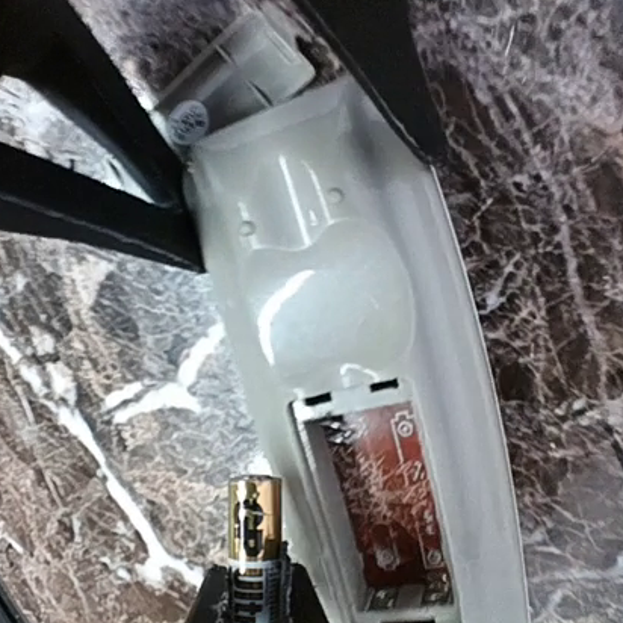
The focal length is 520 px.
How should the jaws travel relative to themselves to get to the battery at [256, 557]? Right by 0.0 cm, up by 1.2 cm, back by 0.2 cm
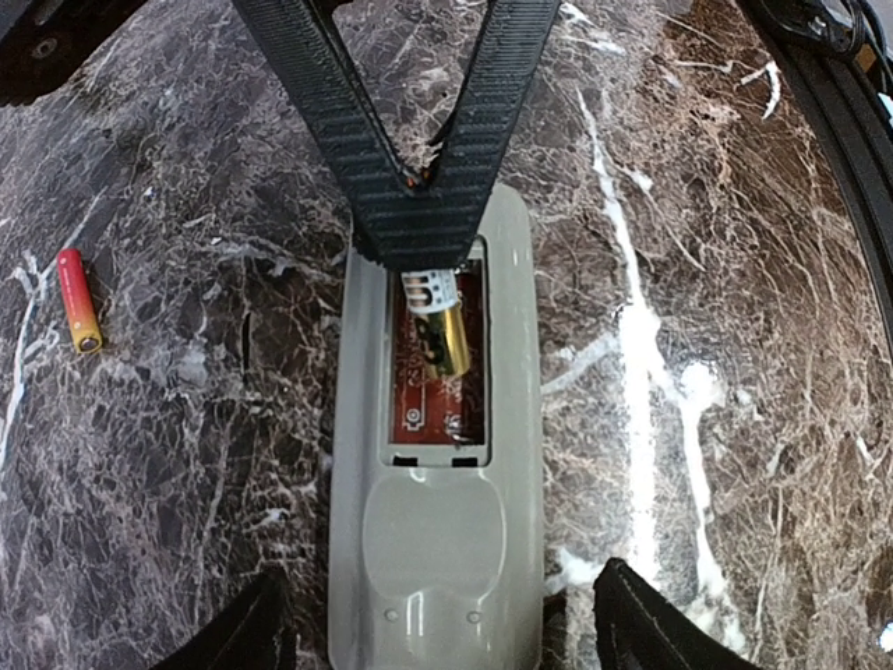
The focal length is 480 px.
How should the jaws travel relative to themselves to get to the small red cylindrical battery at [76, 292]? Left by 12.7 cm, up by 4.7 cm, forward by 6.4 cm
